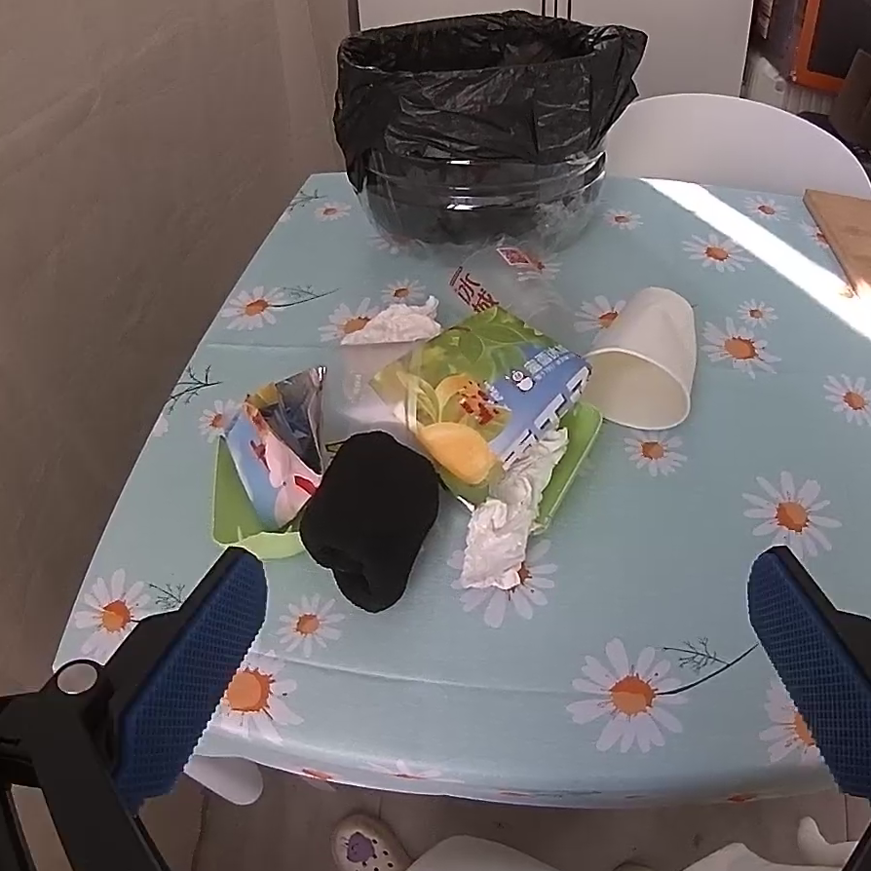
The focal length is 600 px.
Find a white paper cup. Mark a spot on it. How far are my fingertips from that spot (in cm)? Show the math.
Where the fingertips would meet: at (503, 540), depth ~ 13.1 cm
White paper cup: at (643, 359), depth ~ 38.0 cm
Forward = object depth - fingertip depth = 38.0 - 13.1 = 24.9 cm
Right of the fingertips ~ 9.0 cm
Down from the fingertips ~ -5.0 cm
Straight-line distance = sqrt(forward**2 + right**2 + down**2) = sqrt(24.9**2 + 9.0**2 + (-5.0)**2) = 26.9 cm
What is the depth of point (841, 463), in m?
0.373
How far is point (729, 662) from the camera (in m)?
0.283
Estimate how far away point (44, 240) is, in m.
0.463
